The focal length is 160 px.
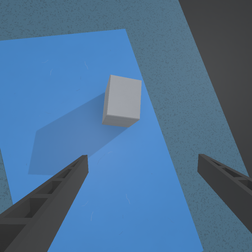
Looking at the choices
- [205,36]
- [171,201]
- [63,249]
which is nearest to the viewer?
[63,249]

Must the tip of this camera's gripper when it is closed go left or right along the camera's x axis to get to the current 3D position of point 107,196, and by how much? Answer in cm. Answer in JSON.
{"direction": "left", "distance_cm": 4.4}

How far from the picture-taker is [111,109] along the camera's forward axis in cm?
20.4

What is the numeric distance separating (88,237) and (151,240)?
0.314 feet

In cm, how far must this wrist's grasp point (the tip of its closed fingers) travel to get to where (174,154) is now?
15.5

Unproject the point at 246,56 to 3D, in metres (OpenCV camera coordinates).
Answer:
(1.329, -0.767, 1.721)

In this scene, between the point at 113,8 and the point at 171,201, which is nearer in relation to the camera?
the point at 171,201

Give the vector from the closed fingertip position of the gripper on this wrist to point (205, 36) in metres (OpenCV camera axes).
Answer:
(0.814, -0.967, 1.484)

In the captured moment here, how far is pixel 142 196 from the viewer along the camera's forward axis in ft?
0.827

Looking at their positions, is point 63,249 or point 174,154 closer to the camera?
point 63,249

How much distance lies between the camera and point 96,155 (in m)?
0.247

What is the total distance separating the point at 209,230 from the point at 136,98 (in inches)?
10.15

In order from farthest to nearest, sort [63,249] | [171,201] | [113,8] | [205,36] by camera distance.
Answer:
[205,36] > [113,8] > [171,201] > [63,249]

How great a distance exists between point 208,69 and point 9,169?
1.771m

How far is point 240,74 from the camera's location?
5.404 ft

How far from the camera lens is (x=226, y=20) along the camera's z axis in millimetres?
1755

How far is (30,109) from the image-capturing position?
0.236 m

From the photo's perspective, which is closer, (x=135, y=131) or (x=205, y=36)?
(x=135, y=131)

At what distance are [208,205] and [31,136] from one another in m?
0.316

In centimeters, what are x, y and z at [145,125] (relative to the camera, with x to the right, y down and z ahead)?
(3.4, -0.1, 27.7)

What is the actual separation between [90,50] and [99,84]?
67 mm

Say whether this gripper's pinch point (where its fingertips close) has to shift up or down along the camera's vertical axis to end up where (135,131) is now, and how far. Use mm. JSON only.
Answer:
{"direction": "up", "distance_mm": 25}

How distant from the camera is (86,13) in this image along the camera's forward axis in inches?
11.53

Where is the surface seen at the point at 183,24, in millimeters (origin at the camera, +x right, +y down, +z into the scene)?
(129, -225, 347)

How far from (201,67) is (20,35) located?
344 millimetres

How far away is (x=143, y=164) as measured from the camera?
0.861ft

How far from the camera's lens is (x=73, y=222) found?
0.222 m
